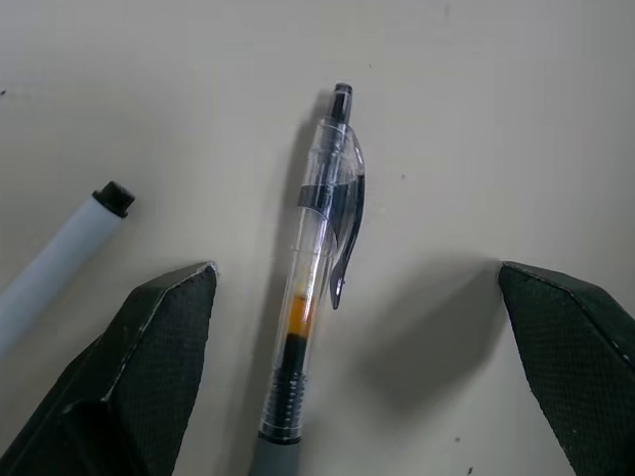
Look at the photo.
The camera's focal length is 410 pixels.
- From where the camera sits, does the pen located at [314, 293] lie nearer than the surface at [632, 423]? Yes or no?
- No
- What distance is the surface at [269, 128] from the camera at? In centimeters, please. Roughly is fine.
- 10cm
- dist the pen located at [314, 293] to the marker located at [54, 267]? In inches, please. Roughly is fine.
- 2in
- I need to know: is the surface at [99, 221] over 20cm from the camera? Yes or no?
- No
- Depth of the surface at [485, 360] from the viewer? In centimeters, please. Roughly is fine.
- 10cm
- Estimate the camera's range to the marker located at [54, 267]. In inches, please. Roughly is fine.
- 3in
